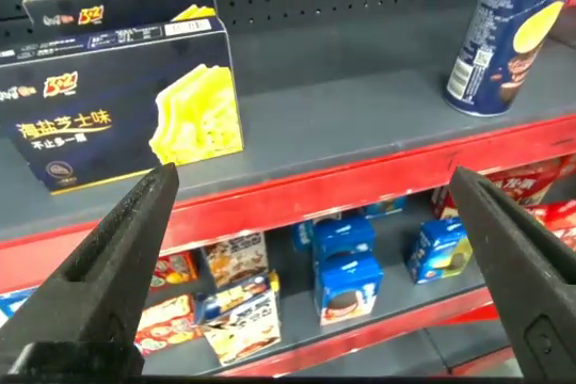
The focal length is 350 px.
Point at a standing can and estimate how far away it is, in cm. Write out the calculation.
Location: (500, 53)
Edges: (467, 31), (531, 65)
Apparent span = √((531 − 467)² + (65 − 31)²) = 72 px
Real span ≈ 6.3 cm
Depth = focal length × real span / apparent span = 350 × 6.3 / 72 = 30.6 cm
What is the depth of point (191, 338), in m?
0.575
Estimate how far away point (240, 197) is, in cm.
27.4
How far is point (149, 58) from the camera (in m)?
0.230
